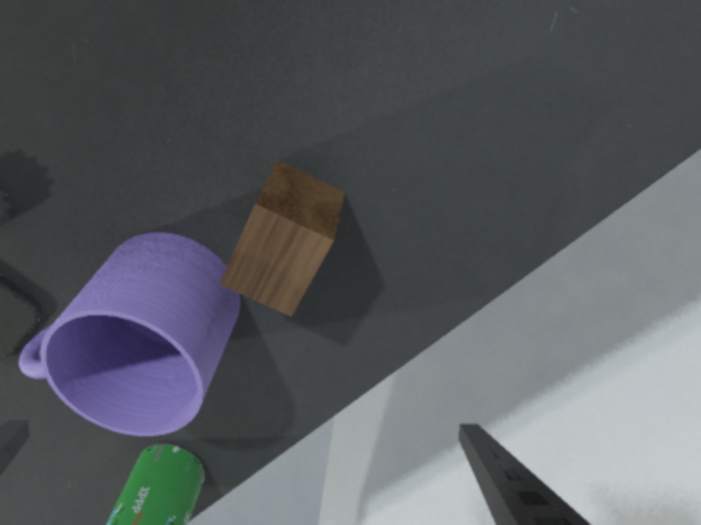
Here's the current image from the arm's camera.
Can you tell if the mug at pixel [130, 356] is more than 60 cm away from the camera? no
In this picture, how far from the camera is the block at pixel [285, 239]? 27.8 cm
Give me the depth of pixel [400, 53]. 28.1 cm
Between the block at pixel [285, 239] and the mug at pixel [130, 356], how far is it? 15.7 cm
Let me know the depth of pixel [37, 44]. 29.3 cm
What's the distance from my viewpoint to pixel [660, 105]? 28.5 cm
